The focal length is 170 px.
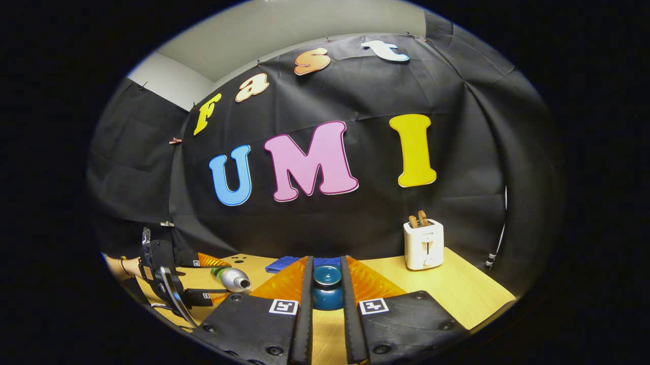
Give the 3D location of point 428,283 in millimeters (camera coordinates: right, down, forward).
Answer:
(277, 299, 306)

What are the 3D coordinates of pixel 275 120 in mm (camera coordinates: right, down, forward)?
(-268, -392, 762)

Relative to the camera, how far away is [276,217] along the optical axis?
0.728 m

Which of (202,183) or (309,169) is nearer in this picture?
(309,169)

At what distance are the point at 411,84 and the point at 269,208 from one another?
36.93 inches

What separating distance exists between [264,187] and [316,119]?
43.3 centimetres

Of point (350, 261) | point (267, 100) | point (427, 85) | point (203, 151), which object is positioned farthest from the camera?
point (203, 151)

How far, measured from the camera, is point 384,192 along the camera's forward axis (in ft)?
1.944

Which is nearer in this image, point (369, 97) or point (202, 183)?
point (369, 97)

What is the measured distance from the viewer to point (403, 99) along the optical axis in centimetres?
54.8

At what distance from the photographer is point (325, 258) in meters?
0.678

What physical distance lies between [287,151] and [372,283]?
0.704 m

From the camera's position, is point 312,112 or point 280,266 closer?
point 280,266

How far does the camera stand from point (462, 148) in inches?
18.13

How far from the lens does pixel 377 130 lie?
0.595 metres

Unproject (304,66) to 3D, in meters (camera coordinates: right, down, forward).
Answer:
(-0.141, -0.867, 0.754)

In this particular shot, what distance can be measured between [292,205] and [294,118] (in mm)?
476

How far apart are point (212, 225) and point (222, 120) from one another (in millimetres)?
821

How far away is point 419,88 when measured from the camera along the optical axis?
1.698ft

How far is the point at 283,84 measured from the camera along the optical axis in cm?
79.9

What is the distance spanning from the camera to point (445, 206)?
504mm

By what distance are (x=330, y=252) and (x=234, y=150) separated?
790mm

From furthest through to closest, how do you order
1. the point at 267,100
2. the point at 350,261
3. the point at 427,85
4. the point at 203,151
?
the point at 203,151
the point at 267,100
the point at 427,85
the point at 350,261
